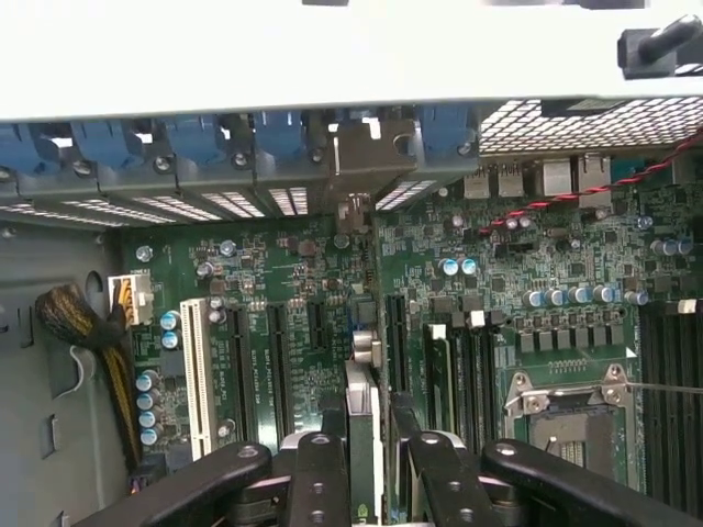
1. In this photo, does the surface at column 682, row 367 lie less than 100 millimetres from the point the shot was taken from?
no
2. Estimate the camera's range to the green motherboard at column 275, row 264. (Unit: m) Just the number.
0.223
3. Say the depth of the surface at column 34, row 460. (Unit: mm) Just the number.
151
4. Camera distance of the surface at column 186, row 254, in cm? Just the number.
21.9
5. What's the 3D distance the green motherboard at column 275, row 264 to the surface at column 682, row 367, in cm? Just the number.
23.3
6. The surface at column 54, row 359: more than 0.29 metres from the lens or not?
no
